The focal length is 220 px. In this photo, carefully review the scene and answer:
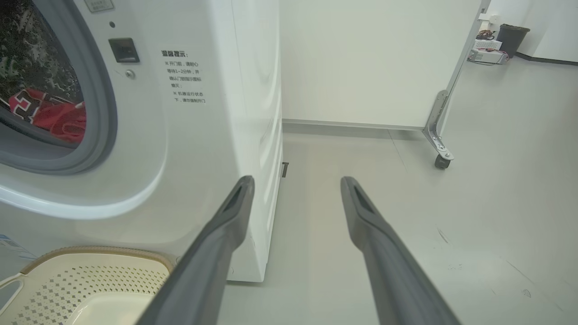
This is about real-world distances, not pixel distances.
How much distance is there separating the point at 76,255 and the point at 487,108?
5.912ft

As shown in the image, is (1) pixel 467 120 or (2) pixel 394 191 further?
(1) pixel 467 120

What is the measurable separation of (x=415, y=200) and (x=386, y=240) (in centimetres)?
69.2

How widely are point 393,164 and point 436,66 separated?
35.0 cm

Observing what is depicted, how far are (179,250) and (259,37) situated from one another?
0.38 meters

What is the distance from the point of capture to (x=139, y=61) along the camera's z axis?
0.20 metres

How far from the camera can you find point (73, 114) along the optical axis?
0.34 metres

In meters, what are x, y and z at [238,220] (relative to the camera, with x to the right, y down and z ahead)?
(-0.019, 0.016, 0.083)

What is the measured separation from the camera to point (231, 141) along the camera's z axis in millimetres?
234

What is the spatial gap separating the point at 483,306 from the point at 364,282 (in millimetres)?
247

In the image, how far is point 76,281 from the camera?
408 millimetres

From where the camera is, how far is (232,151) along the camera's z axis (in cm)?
24.2

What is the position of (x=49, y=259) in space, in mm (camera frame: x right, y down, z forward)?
(-426, 146, 366)

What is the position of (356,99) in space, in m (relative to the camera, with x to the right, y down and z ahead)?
(0.249, -0.290, 0.814)

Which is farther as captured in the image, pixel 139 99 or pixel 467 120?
pixel 467 120

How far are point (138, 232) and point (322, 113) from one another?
71.6cm

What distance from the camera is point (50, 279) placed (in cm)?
37.3

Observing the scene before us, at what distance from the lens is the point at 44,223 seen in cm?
35.2

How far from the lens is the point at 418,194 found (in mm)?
687

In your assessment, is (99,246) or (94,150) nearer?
(94,150)

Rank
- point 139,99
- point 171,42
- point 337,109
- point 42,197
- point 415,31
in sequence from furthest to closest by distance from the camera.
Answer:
point 337,109 > point 415,31 > point 42,197 > point 139,99 > point 171,42

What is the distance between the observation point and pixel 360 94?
0.80 m

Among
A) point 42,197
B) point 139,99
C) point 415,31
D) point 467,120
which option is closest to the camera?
point 139,99
